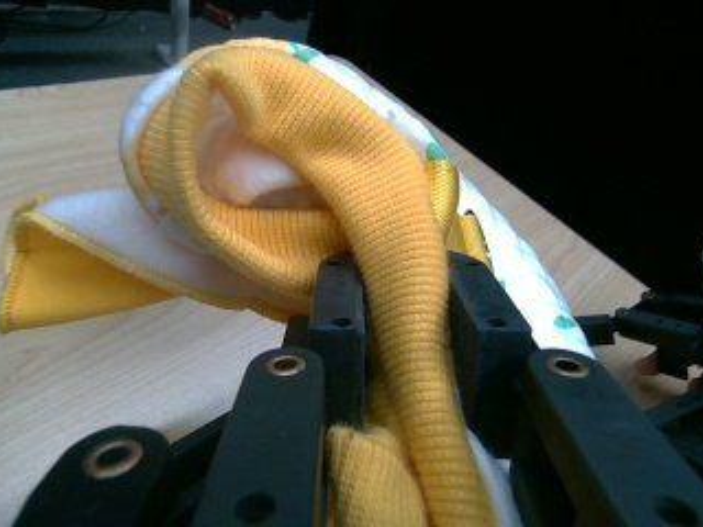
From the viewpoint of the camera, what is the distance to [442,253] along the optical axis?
0.091 meters

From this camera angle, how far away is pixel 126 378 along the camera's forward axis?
0.778 feet

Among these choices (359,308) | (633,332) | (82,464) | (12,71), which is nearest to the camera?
(82,464)

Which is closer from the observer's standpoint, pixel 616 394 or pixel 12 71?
pixel 616 394

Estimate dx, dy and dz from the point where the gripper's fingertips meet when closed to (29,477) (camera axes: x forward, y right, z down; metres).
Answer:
(0.085, -0.145, 0.083)

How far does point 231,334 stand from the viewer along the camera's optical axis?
0.271 m

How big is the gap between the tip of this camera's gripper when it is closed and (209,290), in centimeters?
4.5

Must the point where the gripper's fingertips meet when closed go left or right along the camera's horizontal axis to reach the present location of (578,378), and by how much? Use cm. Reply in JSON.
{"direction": "right", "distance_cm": 2.2}

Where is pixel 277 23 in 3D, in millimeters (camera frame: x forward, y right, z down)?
(2152, -335, -1096)

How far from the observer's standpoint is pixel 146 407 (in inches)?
9.08

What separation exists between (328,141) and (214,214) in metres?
0.028

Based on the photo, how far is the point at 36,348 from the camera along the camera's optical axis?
0.234 metres

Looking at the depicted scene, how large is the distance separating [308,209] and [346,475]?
5.6 cm

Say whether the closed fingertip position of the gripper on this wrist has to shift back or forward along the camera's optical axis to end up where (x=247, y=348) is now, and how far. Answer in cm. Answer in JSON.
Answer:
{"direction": "forward", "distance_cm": 15.6}

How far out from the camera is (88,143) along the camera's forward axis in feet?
1.124

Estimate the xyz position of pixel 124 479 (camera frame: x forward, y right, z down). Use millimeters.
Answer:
(54, -26, 25)

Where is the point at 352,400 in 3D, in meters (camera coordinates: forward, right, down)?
(0.077, 0.000, 0.022)

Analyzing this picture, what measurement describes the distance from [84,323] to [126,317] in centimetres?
2.0

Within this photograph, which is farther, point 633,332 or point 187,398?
point 633,332

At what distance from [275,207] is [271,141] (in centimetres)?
1.6

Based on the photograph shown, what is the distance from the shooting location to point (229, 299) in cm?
11.9

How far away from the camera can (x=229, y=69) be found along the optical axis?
8.6 centimetres

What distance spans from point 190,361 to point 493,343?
214 mm

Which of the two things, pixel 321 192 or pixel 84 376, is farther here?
pixel 84 376

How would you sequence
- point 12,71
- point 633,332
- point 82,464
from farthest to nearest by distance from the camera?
point 12,71 > point 633,332 > point 82,464

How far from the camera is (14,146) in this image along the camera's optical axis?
32.0 centimetres
